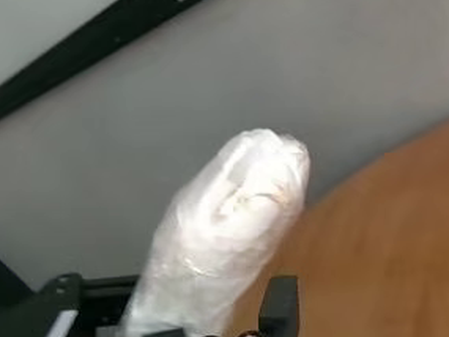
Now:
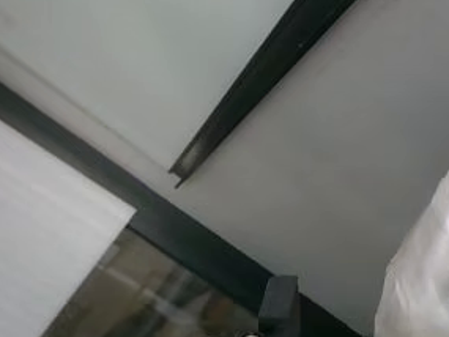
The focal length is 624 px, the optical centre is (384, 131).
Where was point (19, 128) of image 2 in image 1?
out of view
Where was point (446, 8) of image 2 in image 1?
[263, 40]
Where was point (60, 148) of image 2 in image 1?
out of view
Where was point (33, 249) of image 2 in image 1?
out of view
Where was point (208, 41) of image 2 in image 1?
[16, 12]
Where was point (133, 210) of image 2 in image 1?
out of view
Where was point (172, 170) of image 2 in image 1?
out of view
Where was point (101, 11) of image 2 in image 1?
out of view
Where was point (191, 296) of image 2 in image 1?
out of view
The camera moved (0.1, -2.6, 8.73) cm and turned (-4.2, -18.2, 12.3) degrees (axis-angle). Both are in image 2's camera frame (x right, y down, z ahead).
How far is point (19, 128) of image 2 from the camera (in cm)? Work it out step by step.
Match in image 1: out of view, so can't triangulate
Depth by eye ≈ 209.1 cm
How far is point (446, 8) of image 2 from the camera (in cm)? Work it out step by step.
Match in image 1: (263, 40)
Lens distortion: small
Corrected for the turn = (263, 40) rotated by (4.2, 18.2, -12.3) degrees = (440, 1)
Shift in y = 1 - 8 = -7 px, too small to triangulate
Depth by eye ≈ 68.7 cm
